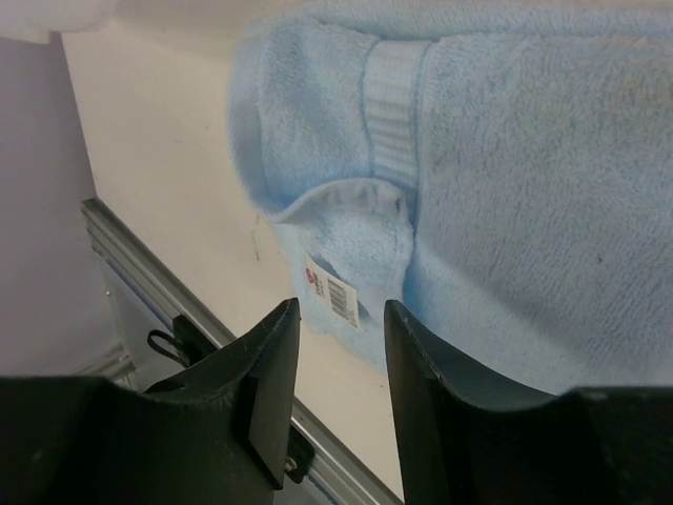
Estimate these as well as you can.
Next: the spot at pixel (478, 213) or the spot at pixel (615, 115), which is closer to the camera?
The spot at pixel (615, 115).
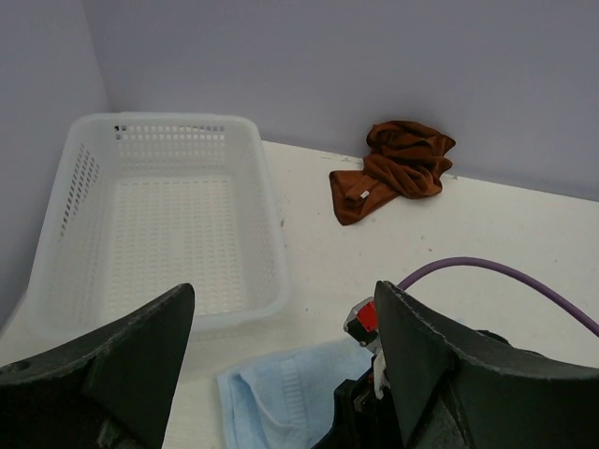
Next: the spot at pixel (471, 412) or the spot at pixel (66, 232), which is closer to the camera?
The spot at pixel (471, 412).
